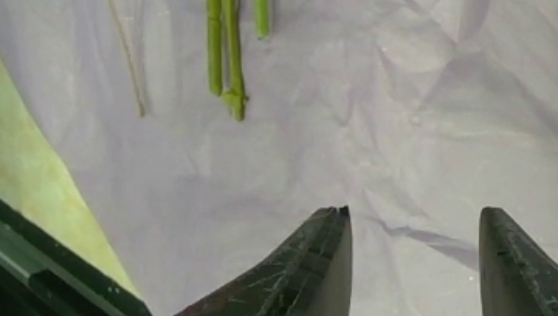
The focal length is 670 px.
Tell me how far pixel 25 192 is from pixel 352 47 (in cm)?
29.8

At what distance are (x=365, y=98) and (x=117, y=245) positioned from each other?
0.20m

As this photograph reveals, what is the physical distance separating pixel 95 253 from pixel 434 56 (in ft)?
0.89

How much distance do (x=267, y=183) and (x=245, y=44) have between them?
6.0 centimetres

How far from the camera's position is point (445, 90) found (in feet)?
0.72

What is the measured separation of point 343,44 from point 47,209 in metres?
0.27

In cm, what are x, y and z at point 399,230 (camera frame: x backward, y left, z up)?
(-25.0, -4.5, -2.7)

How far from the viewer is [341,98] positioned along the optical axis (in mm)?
256

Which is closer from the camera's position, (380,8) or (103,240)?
(380,8)

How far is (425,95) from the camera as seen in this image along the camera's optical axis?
0.23m

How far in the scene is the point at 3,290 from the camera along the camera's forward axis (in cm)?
50.0

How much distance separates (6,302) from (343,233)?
42.2 cm

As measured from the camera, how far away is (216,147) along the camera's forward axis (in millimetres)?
319

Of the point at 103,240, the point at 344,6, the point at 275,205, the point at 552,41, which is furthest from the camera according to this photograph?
the point at 103,240

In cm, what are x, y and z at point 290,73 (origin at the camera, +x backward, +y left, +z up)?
(-27.3, -0.6, 3.4)

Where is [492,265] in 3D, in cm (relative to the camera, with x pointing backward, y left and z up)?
(-11.9, -3.9, -2.0)

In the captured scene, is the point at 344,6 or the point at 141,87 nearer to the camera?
the point at 344,6

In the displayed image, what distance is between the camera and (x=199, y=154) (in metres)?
0.33

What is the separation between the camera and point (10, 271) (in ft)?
1.65

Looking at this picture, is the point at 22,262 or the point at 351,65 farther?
the point at 22,262

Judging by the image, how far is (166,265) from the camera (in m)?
0.37

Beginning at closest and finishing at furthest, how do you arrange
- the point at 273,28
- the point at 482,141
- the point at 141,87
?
1. the point at 482,141
2. the point at 273,28
3. the point at 141,87

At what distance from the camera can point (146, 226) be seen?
1.228 ft
